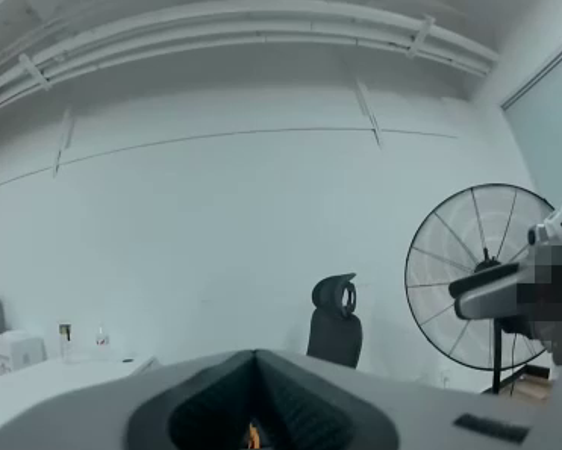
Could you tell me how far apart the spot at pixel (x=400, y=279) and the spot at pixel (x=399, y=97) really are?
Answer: Roughly 156 cm.
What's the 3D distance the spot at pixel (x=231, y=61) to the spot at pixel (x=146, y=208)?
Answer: Straight line: 145 cm.
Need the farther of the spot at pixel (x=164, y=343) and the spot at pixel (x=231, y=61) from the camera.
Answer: I think the spot at pixel (x=231, y=61).
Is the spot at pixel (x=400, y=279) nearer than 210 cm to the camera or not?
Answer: Yes
